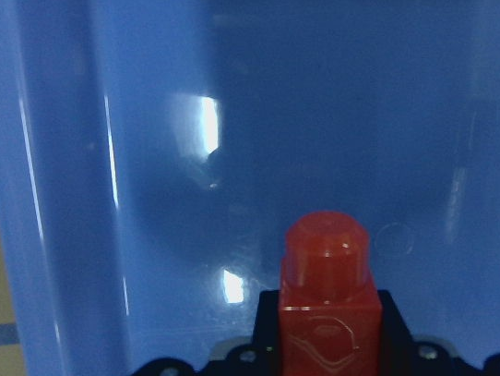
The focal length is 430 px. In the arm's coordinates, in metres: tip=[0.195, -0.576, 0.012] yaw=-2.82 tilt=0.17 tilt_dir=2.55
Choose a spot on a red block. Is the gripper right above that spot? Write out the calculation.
Red block: pixel (328, 305)
Spot straight below the gripper: (324, 317)
Error right in the image ≈ -0.004 m
Error up in the image ≈ 0.023 m
Image right, in the arm's axes = (cos(yaw), sin(yaw)) = (cos(-2.82), sin(-2.82)) = (-0.949, -0.316)
Image up, in the arm's axes = (-sin(yaw), cos(yaw)) = (0.316, -0.949)
Move = error right × image right + error up × image up = -0.004 × (-0.949, -0.316) + 0.023 × (0.316, -0.949) = (0.011, -0.021) m
Target = tip + move = (0.195, -0.576) + (0.011, -0.021) = (0.206, -0.597) m
Distance to move = √(0.011² + (-0.021)²) = 0.024 m
Lined up (within 0.02 m)? 0.024 ≥ 0.02, so no
